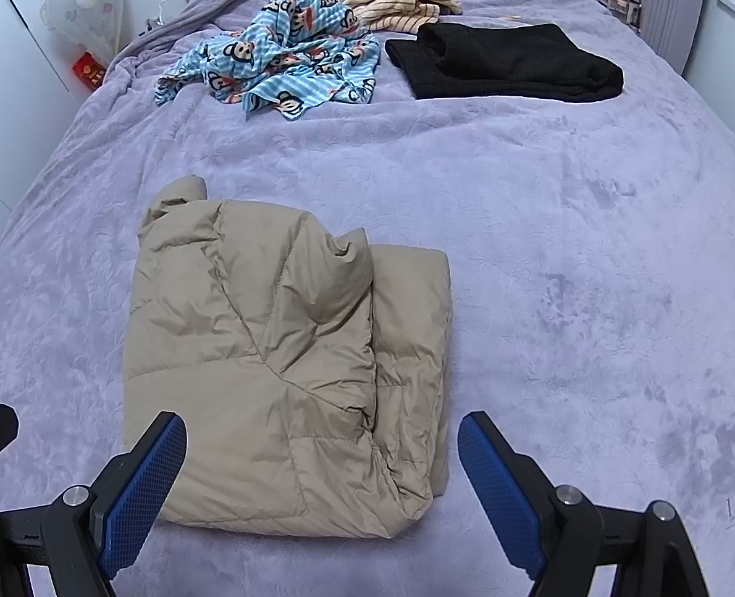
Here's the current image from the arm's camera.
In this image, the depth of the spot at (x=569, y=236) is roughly 0.434 m.
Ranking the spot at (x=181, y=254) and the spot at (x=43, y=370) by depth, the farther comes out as the spot at (x=43, y=370).
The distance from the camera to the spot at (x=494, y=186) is 0.485 m.
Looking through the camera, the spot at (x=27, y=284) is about 0.471 m away.
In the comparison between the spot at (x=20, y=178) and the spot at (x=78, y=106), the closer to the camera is the spot at (x=20, y=178).
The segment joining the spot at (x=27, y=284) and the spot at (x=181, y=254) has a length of 0.443 m.
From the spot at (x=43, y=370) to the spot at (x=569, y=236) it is 0.738 m.
